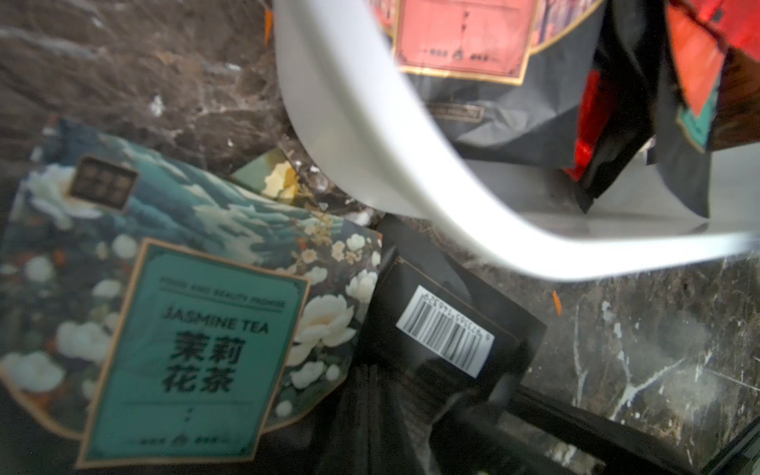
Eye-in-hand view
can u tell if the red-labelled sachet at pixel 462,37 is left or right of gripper right
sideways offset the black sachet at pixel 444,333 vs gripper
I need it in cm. right 2.4 centimeters
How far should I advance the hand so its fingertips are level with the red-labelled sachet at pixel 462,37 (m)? 0.021 meters
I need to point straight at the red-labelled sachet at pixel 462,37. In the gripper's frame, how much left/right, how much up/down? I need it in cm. right 2.3 centimeters, up 9.9 centimeters
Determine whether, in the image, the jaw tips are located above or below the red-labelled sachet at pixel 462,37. below
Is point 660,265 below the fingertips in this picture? no
